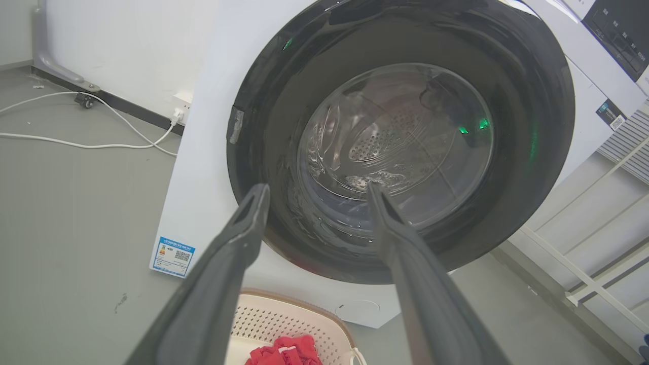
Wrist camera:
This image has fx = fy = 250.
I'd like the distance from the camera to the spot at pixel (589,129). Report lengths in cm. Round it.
Somewhere near 41 cm.

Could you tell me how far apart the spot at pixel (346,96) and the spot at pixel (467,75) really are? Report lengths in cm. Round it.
The distance is about 16 cm.

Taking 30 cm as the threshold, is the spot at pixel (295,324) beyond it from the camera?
yes

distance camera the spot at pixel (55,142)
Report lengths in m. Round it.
The camera is 0.71 m from the spot at pixel (55,142).

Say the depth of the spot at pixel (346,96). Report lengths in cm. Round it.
Around 36 cm.

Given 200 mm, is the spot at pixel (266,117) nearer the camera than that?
no

